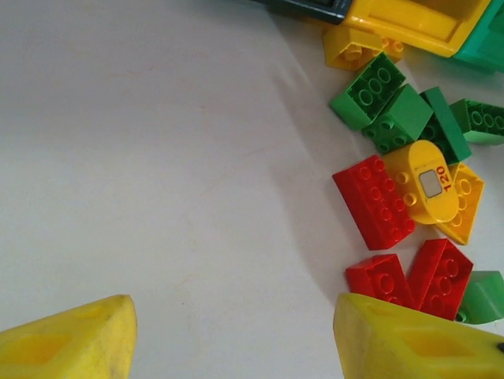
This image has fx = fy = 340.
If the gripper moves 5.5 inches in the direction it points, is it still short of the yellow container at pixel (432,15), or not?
Yes
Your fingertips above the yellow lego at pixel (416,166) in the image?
No.
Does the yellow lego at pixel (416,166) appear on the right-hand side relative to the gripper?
Yes
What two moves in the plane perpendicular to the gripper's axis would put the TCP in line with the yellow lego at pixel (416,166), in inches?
Shift 5.3 inches right and 0.9 inches down.
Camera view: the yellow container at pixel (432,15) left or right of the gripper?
Right.
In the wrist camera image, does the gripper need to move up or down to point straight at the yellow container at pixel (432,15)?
Go up.
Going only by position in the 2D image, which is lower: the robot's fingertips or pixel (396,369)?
Pixel (396,369) is lower in the 2D image.
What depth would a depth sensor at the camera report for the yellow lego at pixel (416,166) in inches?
I'd say 9.7 inches.
